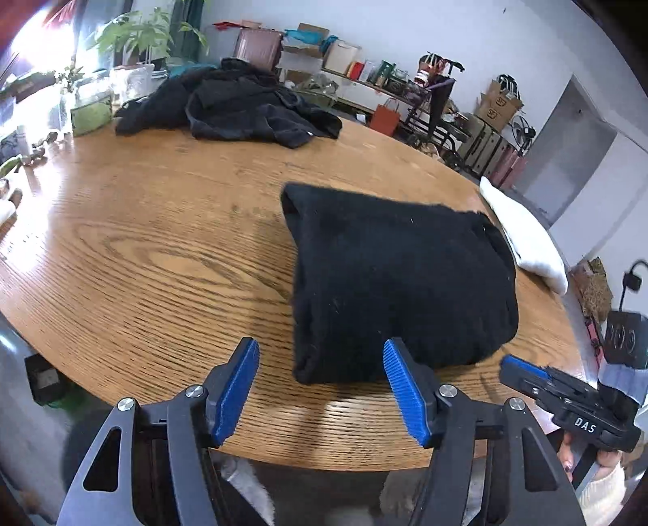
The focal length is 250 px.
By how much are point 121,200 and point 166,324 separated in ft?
0.550

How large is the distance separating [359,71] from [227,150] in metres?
2.165

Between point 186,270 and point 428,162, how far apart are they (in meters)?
0.639

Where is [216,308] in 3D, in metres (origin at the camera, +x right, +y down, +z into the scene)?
(-0.078, 0.024, 0.175)

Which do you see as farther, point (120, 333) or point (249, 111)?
point (249, 111)

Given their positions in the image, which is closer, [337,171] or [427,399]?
[427,399]

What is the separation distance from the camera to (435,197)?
1.428 ft

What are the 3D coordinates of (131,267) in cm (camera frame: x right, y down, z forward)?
(-16.0, -0.8, 16.7)

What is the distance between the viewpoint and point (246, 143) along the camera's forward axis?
34.1cm

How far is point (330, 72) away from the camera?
5.504ft

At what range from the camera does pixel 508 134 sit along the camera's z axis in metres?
1.846

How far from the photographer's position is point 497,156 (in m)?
2.015

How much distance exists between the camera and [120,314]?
14.2cm

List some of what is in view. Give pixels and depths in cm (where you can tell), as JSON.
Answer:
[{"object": "round wooden table", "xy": [141, 251], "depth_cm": 17.8}, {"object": "folded black garment", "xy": [400, 283]}]

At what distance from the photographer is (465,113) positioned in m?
1.986

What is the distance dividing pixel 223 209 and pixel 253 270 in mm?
84

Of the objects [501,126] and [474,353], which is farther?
[501,126]

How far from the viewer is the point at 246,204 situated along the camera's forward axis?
0.830 feet
